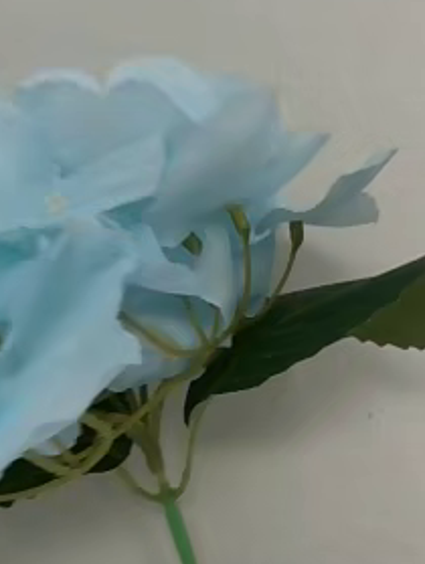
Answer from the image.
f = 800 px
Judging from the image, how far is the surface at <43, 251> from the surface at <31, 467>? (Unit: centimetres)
8.0 cm.
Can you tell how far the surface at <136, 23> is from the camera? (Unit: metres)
0.248 m.
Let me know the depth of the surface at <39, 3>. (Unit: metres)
0.236 m.
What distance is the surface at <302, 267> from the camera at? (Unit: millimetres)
267 mm.
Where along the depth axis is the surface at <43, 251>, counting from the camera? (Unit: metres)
0.161 m.
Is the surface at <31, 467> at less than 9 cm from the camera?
No.
